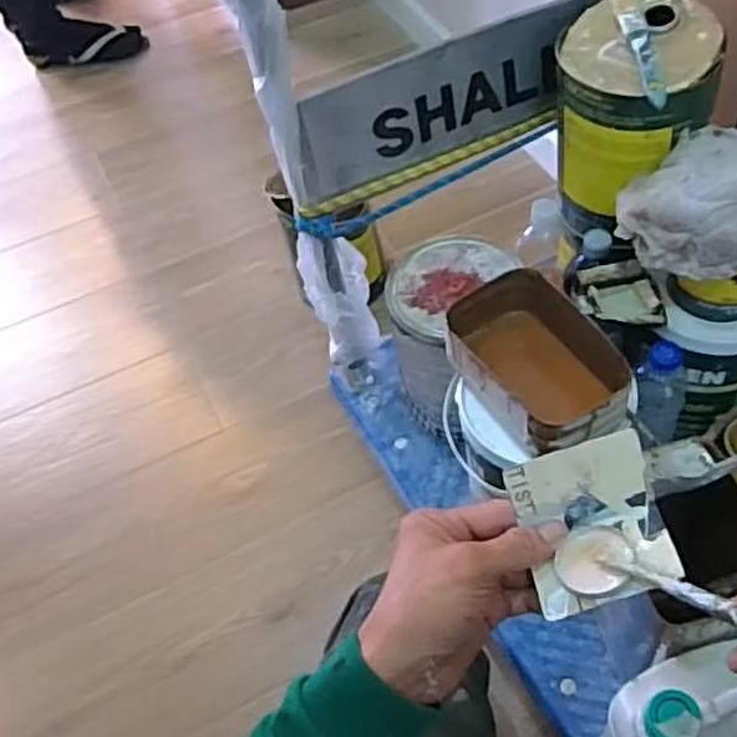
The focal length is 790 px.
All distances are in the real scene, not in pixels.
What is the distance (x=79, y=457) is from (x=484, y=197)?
818mm

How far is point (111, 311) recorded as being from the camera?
4.623ft

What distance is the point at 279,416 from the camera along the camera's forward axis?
1.226 metres

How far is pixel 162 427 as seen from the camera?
1.216 meters

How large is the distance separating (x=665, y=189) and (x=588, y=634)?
1.472 feet

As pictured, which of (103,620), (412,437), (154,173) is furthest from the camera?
(154,173)

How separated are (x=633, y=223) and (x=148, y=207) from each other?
114.4cm

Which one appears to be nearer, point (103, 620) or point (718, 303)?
point (718, 303)

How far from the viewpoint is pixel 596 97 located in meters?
0.737

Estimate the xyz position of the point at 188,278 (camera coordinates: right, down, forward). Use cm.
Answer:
(-30.3, -15.4, 141.1)

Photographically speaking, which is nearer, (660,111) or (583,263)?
(660,111)

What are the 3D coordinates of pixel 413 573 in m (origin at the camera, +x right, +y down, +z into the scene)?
(0.024, 0.103, 0.391)

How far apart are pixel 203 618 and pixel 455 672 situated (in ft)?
2.403

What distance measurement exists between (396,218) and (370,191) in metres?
0.547

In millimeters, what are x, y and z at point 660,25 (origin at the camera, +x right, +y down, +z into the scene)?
(282, -330, 736)

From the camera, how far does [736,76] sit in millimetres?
885

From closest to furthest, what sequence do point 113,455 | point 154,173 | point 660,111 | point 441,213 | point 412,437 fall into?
point 660,111
point 412,437
point 113,455
point 441,213
point 154,173

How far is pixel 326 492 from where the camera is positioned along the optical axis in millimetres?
1112

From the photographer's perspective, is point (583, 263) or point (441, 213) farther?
point (441, 213)

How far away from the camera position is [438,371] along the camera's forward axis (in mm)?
853

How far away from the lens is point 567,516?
42.0 cm

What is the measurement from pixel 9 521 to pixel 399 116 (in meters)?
0.779

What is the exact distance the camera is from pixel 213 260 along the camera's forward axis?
142.0cm
